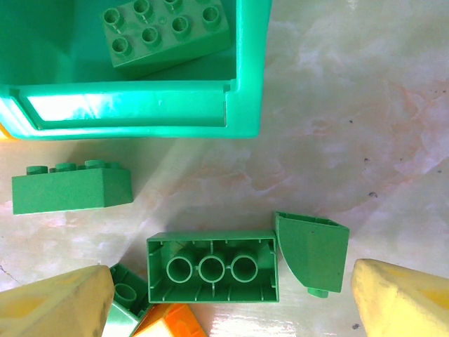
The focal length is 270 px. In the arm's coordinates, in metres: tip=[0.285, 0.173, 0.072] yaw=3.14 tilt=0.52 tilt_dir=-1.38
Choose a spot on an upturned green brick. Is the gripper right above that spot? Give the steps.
Upturned green brick: at (212, 267)
Spot straight below the gripper: (240, 249)
Error right in the picture ≈ -0.015 m
Error up in the picture ≈ -0.009 m
Picture right, in the arm's axes = (cos(yaw), sin(yaw)) = (cos(3.14), sin(3.14)) = (-1.000, 0.002)
Picture up, in the arm's axes = (-sin(yaw), cos(yaw)) = (-0.002, -1.000)
Move = error right × picture right + error up × picture up = -0.015 × (-1.000, 0.002) + (-0.009) × (-0.002, -1.000) = (0.015, 0.009) m
Goal = tip + move = (0.285, 0.173) + (0.015, 0.009) = (0.300, 0.182) m
Length of the move = √(0.015² + 0.009²) = 0.017 m
Lined up (within 0.02 m)? 0.017 < 0.02, so yes
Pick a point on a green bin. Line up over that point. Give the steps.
Green bin: at (141, 109)
Spot straight below the gripper: (240, 249)
Error right in the picture ≈ -0.041 m
Error up in the picture ≈ 0.067 m
Picture right, in the arm's axes = (cos(yaw), sin(yaw)) = (cos(3.14), sin(3.14)) = (-1.000, 0.002)
Picture up, in the arm's axes = (-sin(yaw), cos(yaw)) = (-0.002, -1.000)
Move = error right × picture right + error up × picture up = -0.041 × (-1.000, 0.002) + 0.067 × (-0.002, -1.000) = (0.041, -0.067) m
Goal = tip + move = (0.285, 0.173) + (0.041, -0.067) = (0.326, 0.106) m
Length of the move = √(0.041² + (-0.067)²) = 0.079 m
Lined up already (within 0.02 m)? 0.079 ≥ 0.02, so no
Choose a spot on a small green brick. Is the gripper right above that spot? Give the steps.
Small green brick: at (130, 299)
Spot straight below the gripper: (240, 249)
Error right in the picture ≈ -0.057 m
Error up in the picture ≈ -0.025 m
Picture right, in the arm's axes = (cos(yaw), sin(yaw)) = (cos(3.14), sin(3.14)) = (-1.000, 0.002)
Picture up, in the arm's axes = (-sin(yaw), cos(yaw)) = (-0.002, -1.000)
Move = error right × picture right + error up × picture up = -0.057 × (-1.000, 0.002) + (-0.025) × (-0.002, -1.000) = (0.057, 0.025) m
Goal = tip + move = (0.285, 0.173) + (0.057, 0.025) = (0.342, 0.198) m
Length of the move = √(0.057² + 0.025²) = 0.062 m
Lined up (within 0.02 m)? 0.062 ≥ 0.02, so no
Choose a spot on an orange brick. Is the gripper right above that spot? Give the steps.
Orange brick: at (172, 323)
Spot straight below the gripper: (240, 249)
Error right in the picture ≈ -0.033 m
Error up in the picture ≈ -0.033 m
Picture right, in the arm's axes = (cos(yaw), sin(yaw)) = (cos(3.14), sin(3.14)) = (-1.000, 0.002)
Picture up, in the arm's axes = (-sin(yaw), cos(yaw)) = (-0.002, -1.000)
Move = error right × picture right + error up × picture up = -0.033 × (-1.000, 0.002) + (-0.033) × (-0.002, -1.000) = (0.033, 0.033) m
Goal = tip + move = (0.285, 0.173) + (0.033, 0.033) = (0.318, 0.206) m
Length of the move = √(0.033² + 0.033²) = 0.047 m
Lined up (within 0.02 m)? 0.047 ≥ 0.02, so no
